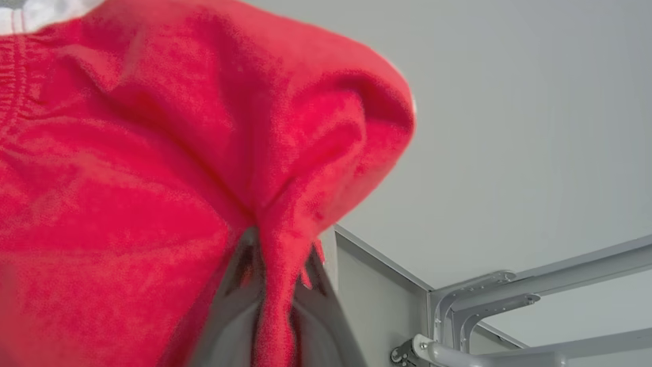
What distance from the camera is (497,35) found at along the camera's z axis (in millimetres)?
486

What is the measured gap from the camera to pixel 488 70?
51.1 centimetres

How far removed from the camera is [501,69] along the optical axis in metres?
0.507

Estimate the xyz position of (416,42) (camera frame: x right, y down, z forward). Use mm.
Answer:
(109, -172, 502)

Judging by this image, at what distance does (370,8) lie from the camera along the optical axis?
0.474 meters

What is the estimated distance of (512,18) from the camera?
47.2cm

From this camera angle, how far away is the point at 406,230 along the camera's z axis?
0.734 meters

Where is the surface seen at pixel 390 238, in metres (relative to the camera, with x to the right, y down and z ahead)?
(0.123, 0.107, 0.761)

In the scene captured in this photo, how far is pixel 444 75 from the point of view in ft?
1.735

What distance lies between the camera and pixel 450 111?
1.836 ft

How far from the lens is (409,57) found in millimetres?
518
